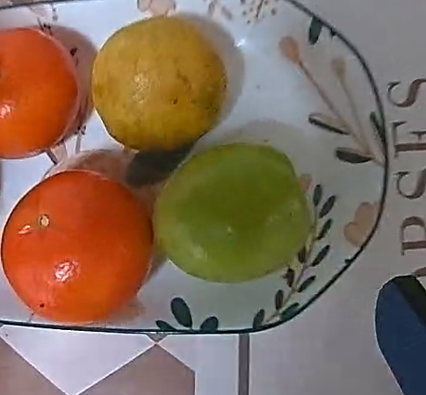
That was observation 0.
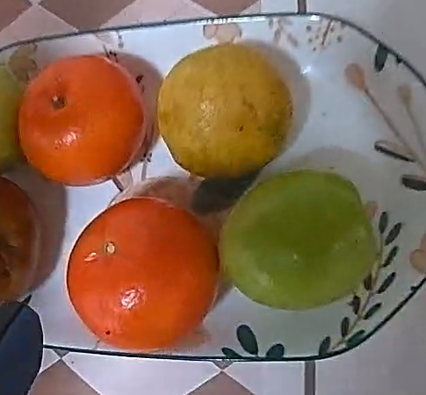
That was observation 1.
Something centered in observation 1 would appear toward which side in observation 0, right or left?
left
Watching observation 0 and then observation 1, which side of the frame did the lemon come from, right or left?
left
